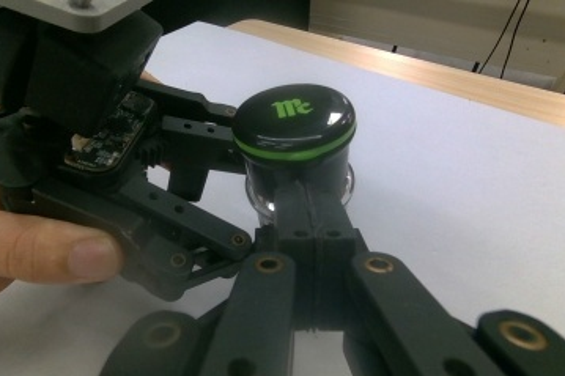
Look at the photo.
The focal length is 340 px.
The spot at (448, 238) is 0.0 centimeters above the table.
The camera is 16.8 centimeters above the table.
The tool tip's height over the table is 8.4 centimeters.
